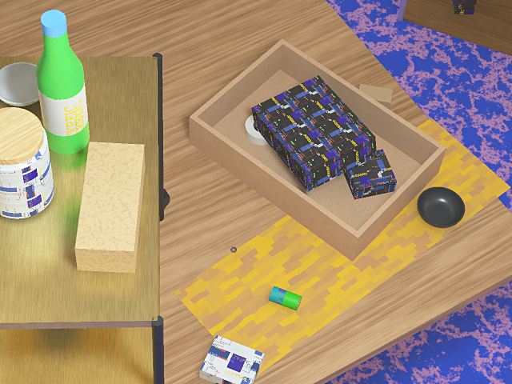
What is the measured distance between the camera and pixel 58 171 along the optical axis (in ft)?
5.066

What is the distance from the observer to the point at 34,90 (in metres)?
1.617

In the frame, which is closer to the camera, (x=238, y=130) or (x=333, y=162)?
(x=333, y=162)

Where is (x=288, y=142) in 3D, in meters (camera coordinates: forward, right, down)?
(2.010, 0.057, -0.087)

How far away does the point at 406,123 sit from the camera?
2073 millimetres

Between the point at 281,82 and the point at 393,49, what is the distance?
4.421 ft

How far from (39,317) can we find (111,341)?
0.746 ft

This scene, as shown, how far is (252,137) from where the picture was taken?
6.908 ft

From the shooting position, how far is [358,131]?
6.575ft

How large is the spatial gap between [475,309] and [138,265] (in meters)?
1.682

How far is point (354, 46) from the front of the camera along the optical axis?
7.468ft

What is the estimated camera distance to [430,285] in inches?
77.44

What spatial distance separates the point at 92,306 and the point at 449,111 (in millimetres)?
2106

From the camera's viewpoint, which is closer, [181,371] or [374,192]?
[181,371]

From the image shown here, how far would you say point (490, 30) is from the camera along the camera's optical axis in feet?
11.611

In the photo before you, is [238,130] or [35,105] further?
[238,130]

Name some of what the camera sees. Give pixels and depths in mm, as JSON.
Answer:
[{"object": "box", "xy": [231, 363], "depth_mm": 1828}, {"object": "bowl", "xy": [18, 84], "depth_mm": 1622}]

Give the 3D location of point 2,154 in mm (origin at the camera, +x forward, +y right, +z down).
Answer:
(1395, -307, -46)
